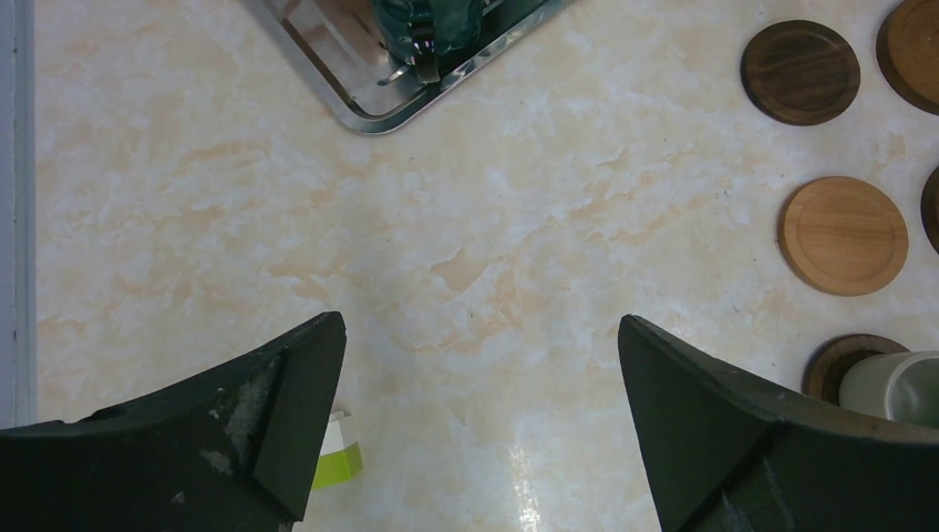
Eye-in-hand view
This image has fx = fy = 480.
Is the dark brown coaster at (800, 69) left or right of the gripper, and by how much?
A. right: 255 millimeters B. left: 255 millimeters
A
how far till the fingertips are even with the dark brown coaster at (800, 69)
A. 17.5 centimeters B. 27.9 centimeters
B
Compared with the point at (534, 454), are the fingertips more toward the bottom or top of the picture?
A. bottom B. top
B
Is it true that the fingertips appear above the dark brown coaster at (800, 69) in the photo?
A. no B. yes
A
